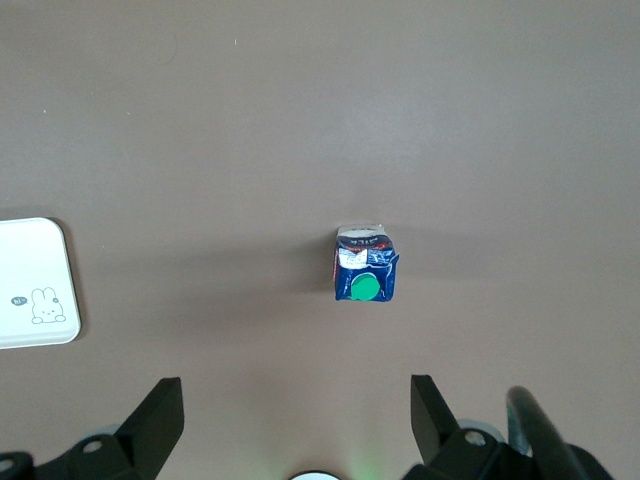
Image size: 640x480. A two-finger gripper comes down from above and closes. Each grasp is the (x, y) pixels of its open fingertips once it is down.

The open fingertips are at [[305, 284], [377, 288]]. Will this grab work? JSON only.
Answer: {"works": false, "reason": "finger_hits_object"}

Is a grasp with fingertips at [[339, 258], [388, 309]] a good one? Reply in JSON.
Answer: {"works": false, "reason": "finger_hits_object"}

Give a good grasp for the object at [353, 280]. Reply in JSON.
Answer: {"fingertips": [[329, 268], [402, 271]]}

